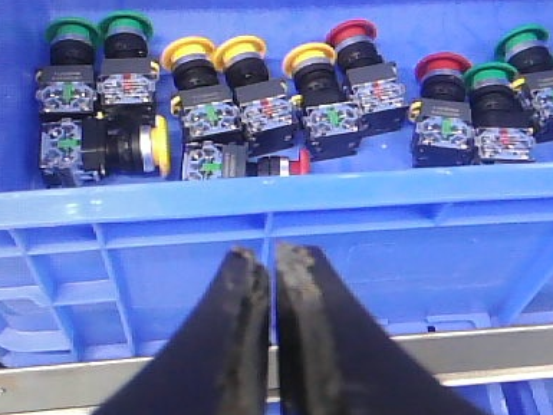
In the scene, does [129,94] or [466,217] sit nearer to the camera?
[466,217]

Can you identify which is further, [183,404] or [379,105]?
[379,105]

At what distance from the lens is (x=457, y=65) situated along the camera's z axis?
0.470 meters

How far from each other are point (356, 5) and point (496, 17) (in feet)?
0.353

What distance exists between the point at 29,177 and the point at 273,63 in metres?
0.186

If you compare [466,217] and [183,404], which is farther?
[466,217]

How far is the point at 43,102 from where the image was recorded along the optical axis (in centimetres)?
43.1

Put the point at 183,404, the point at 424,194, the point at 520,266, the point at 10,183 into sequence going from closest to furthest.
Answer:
1. the point at 183,404
2. the point at 424,194
3. the point at 520,266
4. the point at 10,183

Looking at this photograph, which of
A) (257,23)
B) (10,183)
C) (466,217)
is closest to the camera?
(466,217)

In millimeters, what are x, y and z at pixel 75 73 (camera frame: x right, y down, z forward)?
(-128, -85, 443)

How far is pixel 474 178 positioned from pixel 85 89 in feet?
0.873

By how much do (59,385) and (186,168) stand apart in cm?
13.5

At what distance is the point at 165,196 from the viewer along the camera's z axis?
0.836 ft

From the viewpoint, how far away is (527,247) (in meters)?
0.326

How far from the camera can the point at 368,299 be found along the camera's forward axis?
364 mm

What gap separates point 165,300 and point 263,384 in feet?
0.763

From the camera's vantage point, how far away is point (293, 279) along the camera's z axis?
105mm

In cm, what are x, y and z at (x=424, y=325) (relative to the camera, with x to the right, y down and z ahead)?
(8.0, 6.3, 39.4)

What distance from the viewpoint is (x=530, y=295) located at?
14.25 inches

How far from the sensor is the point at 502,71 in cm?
46.7

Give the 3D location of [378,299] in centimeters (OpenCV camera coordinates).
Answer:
(5.2, 4.6, 36.5)

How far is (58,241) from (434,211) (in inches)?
5.78

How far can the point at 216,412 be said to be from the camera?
6.8 centimetres
